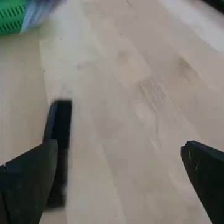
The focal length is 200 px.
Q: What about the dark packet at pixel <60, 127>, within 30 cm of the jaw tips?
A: Yes.
